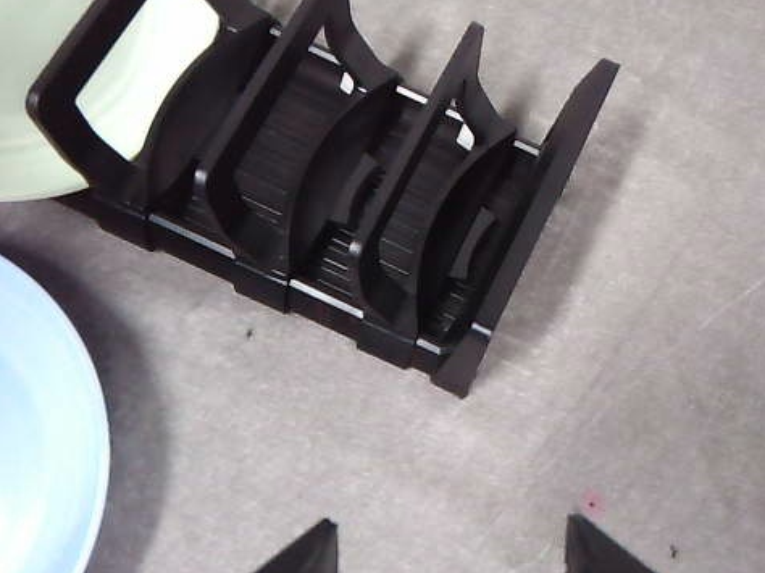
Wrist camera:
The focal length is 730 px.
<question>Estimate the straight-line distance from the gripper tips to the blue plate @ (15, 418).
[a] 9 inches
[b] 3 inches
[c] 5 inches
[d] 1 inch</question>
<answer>a</answer>
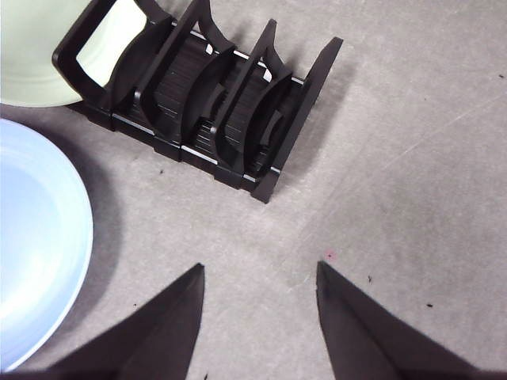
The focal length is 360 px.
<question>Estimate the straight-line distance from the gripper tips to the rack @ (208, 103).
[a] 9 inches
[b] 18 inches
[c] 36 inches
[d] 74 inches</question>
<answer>a</answer>
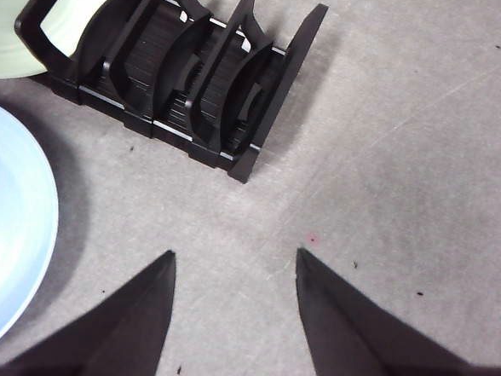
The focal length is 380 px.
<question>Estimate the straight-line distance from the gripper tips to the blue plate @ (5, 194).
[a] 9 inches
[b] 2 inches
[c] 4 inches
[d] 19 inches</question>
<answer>a</answer>
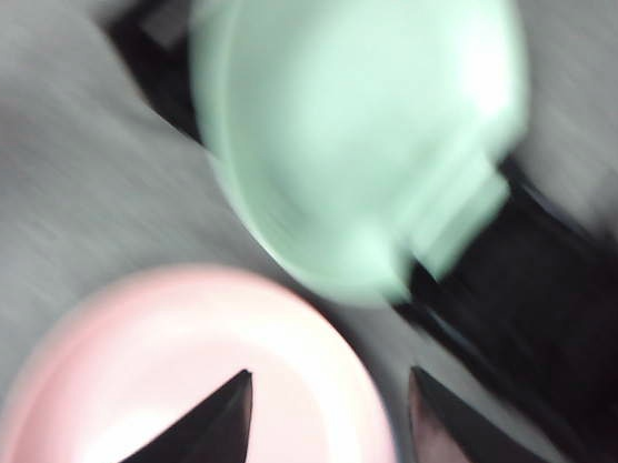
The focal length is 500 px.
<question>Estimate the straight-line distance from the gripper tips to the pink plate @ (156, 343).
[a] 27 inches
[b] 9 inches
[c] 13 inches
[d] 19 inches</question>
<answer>b</answer>
